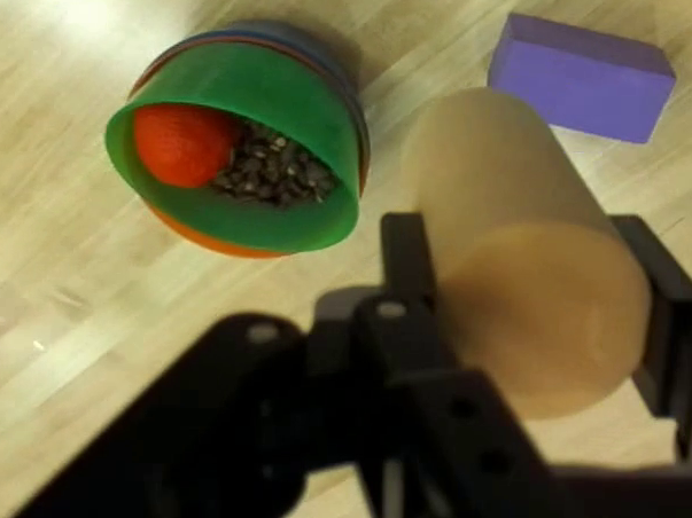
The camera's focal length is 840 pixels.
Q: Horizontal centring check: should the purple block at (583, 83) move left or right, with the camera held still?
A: left
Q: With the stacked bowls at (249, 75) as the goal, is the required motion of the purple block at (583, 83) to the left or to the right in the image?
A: left
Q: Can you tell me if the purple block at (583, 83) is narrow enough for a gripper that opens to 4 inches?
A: yes
